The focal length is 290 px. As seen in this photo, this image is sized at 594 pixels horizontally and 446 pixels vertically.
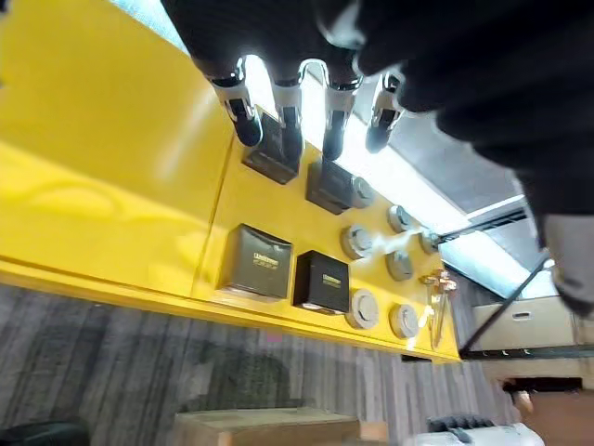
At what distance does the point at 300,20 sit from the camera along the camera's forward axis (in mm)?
80

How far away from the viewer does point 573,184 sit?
0.11m

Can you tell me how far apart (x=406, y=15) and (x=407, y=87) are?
0.02 m

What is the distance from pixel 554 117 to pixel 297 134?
0.13 m

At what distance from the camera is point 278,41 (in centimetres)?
8.6

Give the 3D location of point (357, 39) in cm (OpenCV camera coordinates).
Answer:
(1.5, -5.5, 7.9)

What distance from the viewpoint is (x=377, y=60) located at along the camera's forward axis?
0.08m

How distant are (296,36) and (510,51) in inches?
2.24

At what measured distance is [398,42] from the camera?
0.07 metres

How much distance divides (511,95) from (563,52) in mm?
16

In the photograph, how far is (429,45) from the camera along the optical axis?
0.07 m

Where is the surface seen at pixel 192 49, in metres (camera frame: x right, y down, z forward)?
(-0.032, -0.055, 0.084)

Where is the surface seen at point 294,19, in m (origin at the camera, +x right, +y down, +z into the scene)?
(-0.002, -0.061, 0.080)

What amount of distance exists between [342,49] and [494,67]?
0.182 feet

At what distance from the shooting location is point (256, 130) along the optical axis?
0.15m

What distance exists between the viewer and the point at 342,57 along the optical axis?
0.11 metres

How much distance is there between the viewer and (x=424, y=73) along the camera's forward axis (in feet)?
0.27
